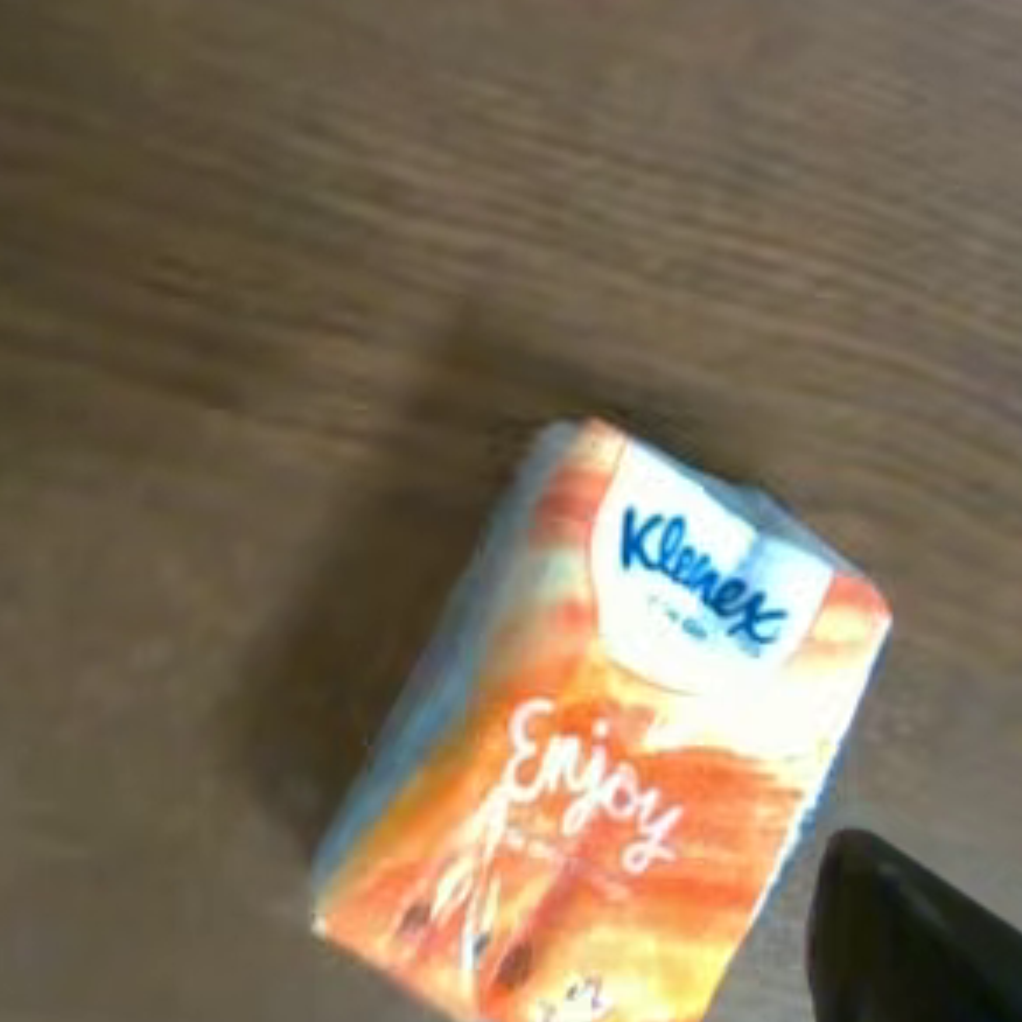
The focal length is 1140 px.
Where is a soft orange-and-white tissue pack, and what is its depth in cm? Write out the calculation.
Pixel: (666, 607)
Edges: (422, 660), (789, 850)
Apparent span = sqrt((789 - 422)^2 + (850 - 660)^2) = 413 px
Physical span ≈ 5.2 cm
Distance from the camera = focal length * physical span / apparent span = 1140 * 5.2 / 413 = 14.4 cm
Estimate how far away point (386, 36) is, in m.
0.17
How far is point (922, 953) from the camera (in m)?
0.07
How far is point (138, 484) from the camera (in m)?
0.17
